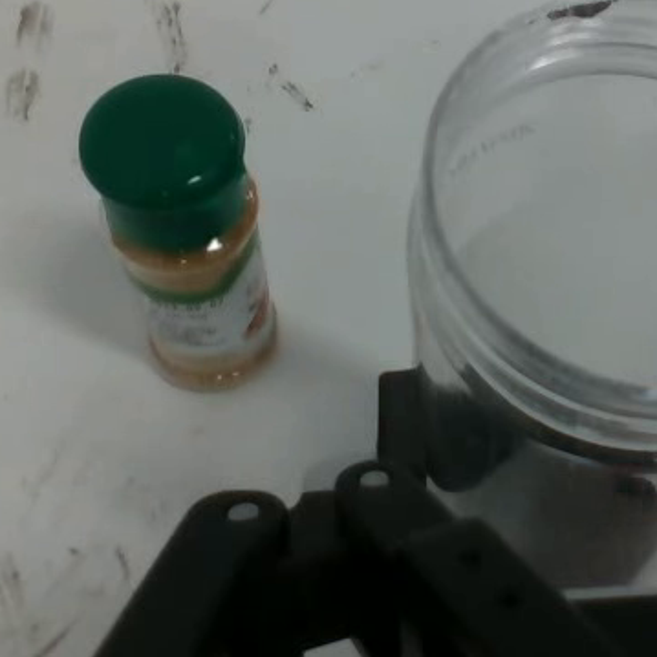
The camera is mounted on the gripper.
Q1. How far back from the lens is the small green-capped spice bottle? Use a full sentence.
A1. Relative to the camera, the small green-capped spice bottle sits at a depth of 24.7 cm.

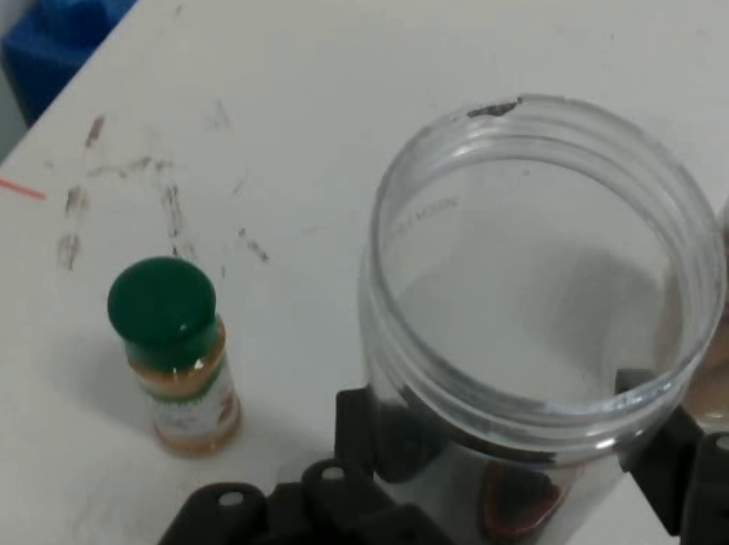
Q2. How far back from the lens is the small green-capped spice bottle? Use a full sentence.
A2. Relative to the camera, the small green-capped spice bottle sits at a depth of 29.5 cm.

